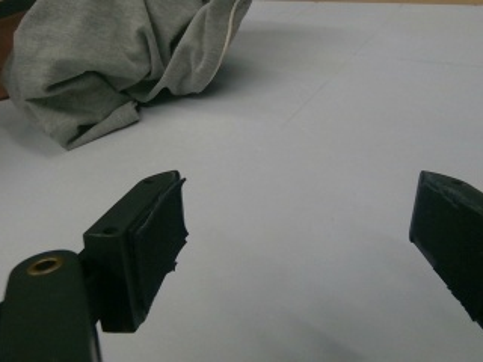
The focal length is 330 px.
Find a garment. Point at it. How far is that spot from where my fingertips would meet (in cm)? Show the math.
Where the fingertips would meet: pixel (297, 199), depth ≈ 11.2 cm
Garment: pixel (113, 61), depth ≈ 25.2 cm
Ahead = object depth - fingertip depth = 25.2 - 11.2 = 14.0 cm
Right of the fingertips ≈ -13.0 cm
Down from the fingertips ≈ -9.9 cm
Distance = √(ahead² + right² + down²) = √(14.0² + (-13.0)² + (-9.9)²) = 21.5 cm
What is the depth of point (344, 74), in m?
0.291
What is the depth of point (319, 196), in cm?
18.8
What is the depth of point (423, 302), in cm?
13.6
